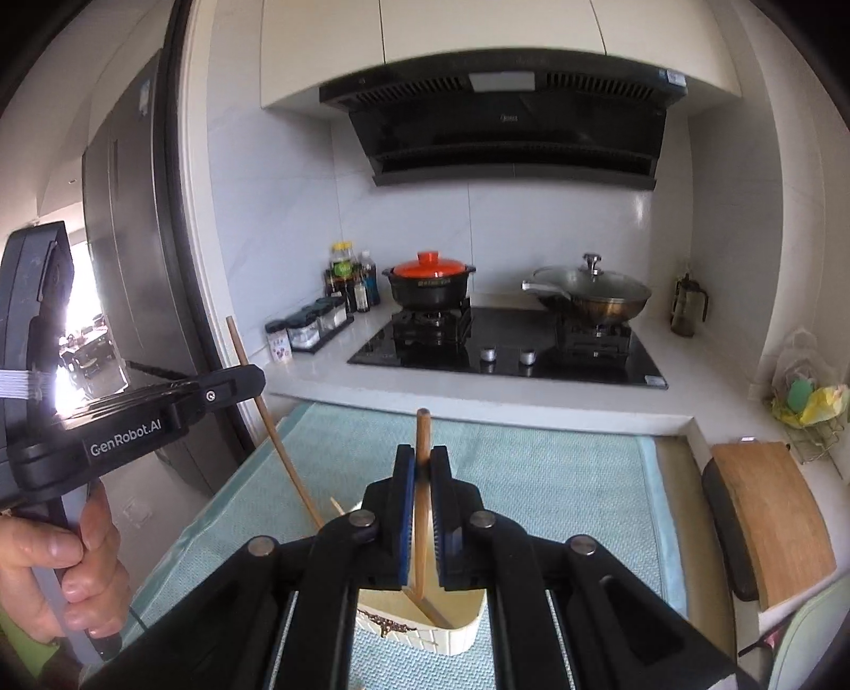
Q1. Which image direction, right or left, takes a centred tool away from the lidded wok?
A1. left

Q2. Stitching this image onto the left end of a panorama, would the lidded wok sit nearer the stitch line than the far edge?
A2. yes

